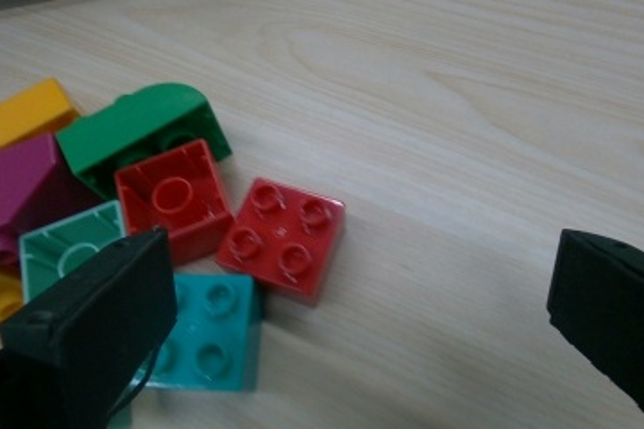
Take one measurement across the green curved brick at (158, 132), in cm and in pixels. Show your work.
Physical size ≈ 4.8 cm
Edges: (68, 164), (213, 113)
Size in pixels = √((213 - 68)² + (164 - 113)²) = 154 px
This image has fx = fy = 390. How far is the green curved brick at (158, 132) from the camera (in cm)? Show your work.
Depth = focal length · physical size / size in pixels = 390 · 4.8 / 154 = 12.2 cm
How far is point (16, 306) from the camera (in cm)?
12.6
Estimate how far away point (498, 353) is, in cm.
12.0
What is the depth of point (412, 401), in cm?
11.6
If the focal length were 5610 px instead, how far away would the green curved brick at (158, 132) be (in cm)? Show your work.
Depth = focal length · physical size / size in pixels = 5610 · 4.8 / 154 = 174.9 cm
